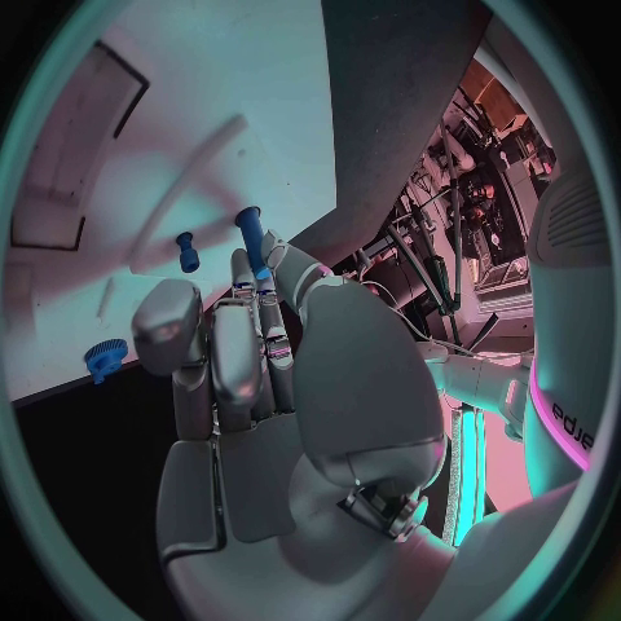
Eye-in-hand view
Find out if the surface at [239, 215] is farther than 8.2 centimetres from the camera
Yep.

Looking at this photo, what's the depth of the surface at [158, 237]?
8.5 centimetres.

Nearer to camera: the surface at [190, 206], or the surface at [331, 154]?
The surface at [190, 206].

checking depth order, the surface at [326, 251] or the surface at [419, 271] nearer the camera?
The surface at [326, 251].

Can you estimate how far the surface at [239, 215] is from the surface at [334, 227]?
20.2 centimetres.

